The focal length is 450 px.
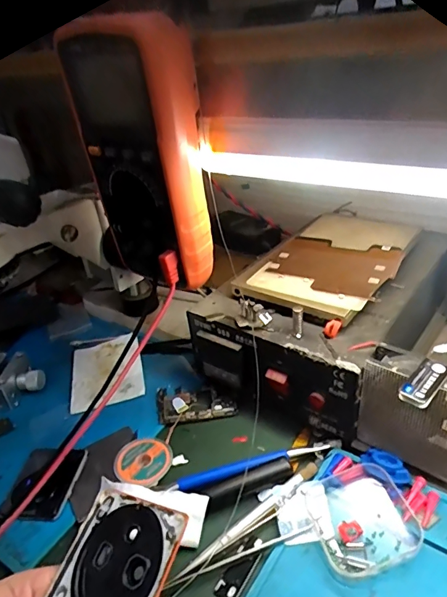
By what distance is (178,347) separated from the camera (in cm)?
49.3

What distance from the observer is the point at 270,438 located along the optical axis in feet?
1.264

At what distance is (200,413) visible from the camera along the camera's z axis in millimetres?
410

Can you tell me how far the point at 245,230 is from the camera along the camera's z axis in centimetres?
62.2

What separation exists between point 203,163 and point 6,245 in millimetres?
179

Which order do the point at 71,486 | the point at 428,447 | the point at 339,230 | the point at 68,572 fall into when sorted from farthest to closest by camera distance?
the point at 339,230, the point at 71,486, the point at 428,447, the point at 68,572

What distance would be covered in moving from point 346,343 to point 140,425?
0.198 m

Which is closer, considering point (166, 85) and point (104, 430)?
point (166, 85)

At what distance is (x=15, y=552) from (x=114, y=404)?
143 millimetres

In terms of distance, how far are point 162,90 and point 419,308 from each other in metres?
0.301

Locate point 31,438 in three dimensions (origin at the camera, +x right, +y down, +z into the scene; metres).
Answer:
(-0.175, 0.127, 0.407)

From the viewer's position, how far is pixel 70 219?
1.355 feet

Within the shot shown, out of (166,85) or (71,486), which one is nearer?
(166,85)

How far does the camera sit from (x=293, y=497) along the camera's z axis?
32.2 centimetres

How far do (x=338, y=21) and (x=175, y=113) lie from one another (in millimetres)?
236

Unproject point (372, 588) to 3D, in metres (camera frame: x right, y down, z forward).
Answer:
(0.091, 0.176, 0.272)

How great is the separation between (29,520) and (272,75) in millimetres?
394

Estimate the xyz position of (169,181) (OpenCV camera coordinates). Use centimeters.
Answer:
(-3.5, -7.6, 28.9)

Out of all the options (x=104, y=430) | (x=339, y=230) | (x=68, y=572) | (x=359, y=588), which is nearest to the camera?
(x=68, y=572)

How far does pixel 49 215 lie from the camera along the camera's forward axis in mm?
384

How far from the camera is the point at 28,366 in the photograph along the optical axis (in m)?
0.461

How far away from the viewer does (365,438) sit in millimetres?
352

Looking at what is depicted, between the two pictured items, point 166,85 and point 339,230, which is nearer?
point 166,85
